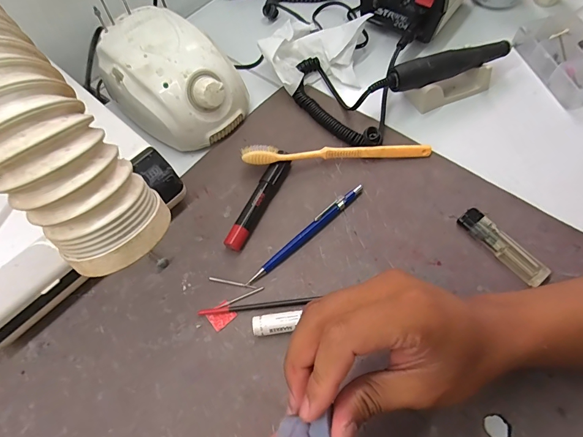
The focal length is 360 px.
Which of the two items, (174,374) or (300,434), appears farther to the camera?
(174,374)

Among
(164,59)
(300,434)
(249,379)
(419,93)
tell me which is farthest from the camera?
(419,93)

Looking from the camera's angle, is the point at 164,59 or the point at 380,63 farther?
the point at 380,63

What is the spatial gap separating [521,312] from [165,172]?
28.2cm

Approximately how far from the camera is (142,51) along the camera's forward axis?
0.34 meters

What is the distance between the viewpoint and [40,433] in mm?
274

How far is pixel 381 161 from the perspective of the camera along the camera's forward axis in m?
0.36

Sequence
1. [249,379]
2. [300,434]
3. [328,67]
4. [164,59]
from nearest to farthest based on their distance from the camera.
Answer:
[300,434] → [249,379] → [164,59] → [328,67]

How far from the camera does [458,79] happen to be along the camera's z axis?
40.1 cm

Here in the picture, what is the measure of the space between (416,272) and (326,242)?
0.268 feet

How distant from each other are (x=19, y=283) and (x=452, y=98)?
439mm

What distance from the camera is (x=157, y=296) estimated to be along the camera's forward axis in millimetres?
315

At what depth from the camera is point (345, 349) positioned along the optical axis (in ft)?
0.56

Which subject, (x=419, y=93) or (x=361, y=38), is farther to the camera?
(x=361, y=38)

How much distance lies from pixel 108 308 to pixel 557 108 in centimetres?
49.4

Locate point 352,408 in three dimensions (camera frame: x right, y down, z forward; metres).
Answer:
(0.031, 0.096, 0.183)

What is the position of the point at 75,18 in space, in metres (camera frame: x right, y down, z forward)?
(-0.242, -0.226, 0.418)

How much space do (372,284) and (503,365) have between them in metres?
0.09

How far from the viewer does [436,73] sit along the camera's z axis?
363 millimetres

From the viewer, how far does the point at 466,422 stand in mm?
257

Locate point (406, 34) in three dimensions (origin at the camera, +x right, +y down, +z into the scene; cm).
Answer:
(13.0, -20.7, 40.3)

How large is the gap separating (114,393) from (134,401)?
18mm

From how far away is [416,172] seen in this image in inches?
13.96
